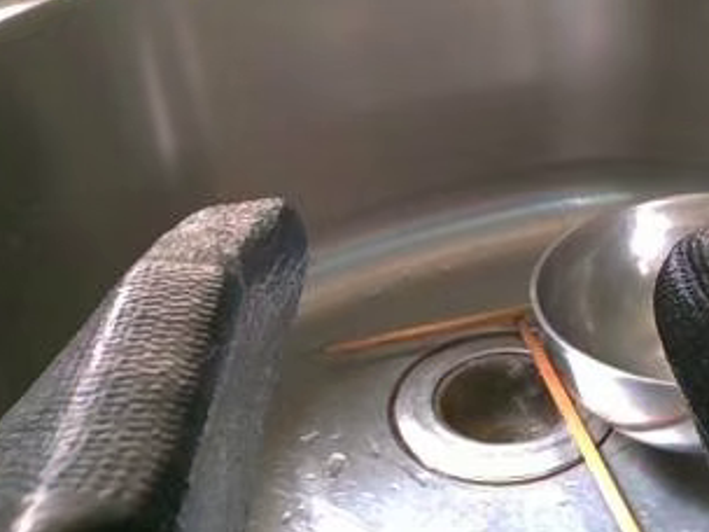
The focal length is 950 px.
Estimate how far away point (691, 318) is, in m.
0.097
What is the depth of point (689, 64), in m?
0.506
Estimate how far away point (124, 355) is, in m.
0.066
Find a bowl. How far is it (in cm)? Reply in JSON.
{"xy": [595, 276], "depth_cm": 43.5}
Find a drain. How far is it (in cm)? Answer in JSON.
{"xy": [476, 421], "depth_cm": 43.5}
